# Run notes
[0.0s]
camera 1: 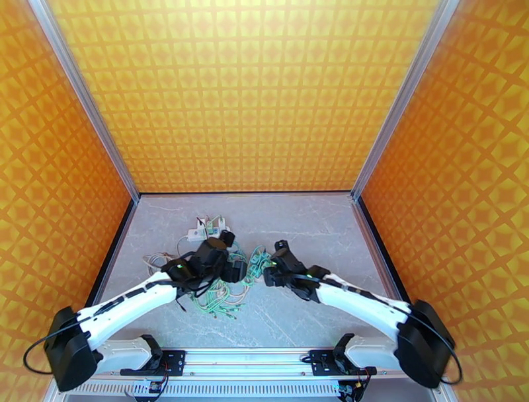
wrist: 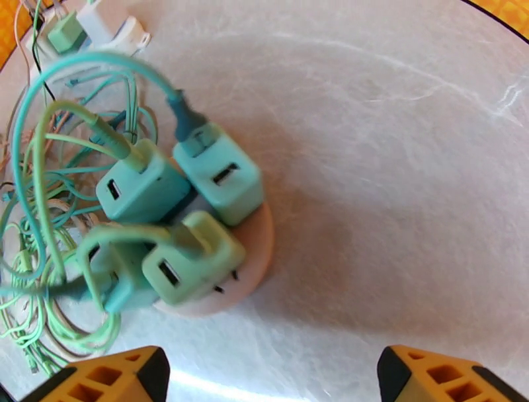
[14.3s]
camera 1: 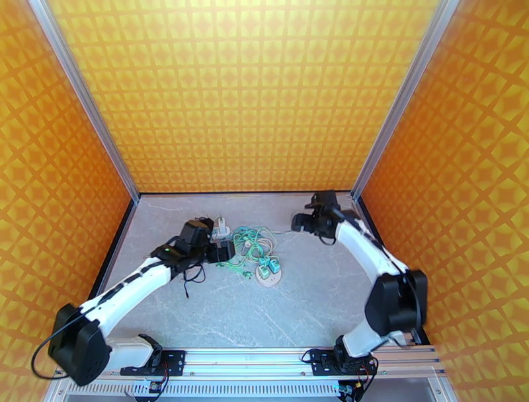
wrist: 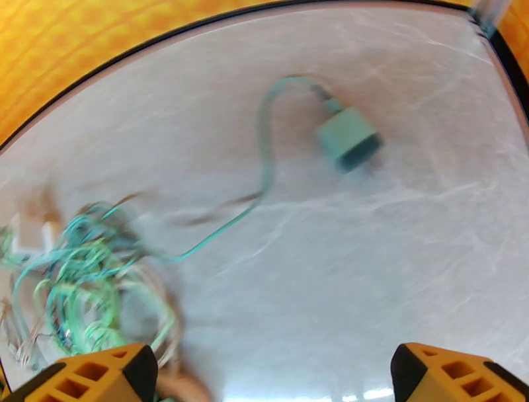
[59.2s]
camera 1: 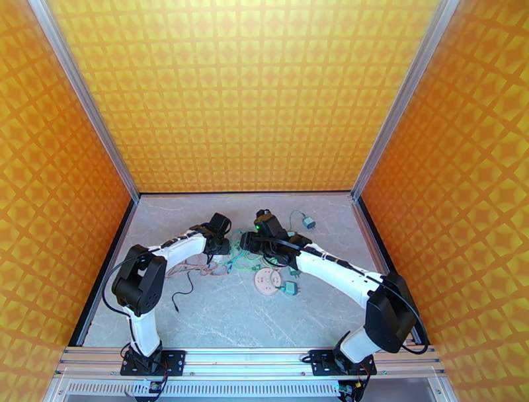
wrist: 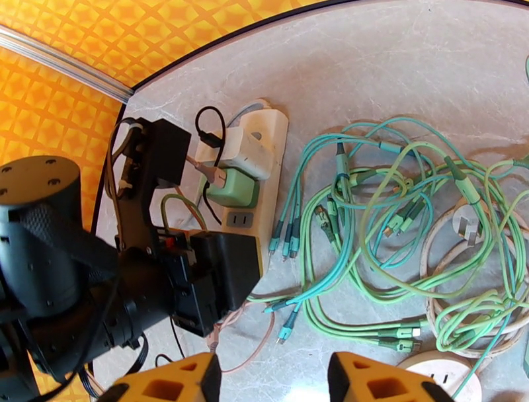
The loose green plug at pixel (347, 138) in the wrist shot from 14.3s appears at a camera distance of 22.0 centimetres.
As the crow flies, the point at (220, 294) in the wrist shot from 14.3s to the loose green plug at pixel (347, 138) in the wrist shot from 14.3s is 17.8 centimetres.
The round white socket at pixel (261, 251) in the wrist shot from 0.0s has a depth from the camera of 16.6 centimetres.
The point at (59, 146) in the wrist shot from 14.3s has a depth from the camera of 30.5 centimetres.
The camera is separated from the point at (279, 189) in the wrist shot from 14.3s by 24.7 centimetres.
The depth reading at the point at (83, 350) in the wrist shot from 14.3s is 27.0 centimetres.
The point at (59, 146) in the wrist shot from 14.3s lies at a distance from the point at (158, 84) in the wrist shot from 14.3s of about 19.2 centimetres.
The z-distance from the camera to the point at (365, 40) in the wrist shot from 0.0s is 20.1 centimetres.
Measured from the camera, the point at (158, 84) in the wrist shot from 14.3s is 28.3 centimetres away.
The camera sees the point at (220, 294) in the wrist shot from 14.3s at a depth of 24.9 centimetres.
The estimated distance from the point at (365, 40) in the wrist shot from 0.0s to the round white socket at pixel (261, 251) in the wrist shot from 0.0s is 20.2 centimetres.
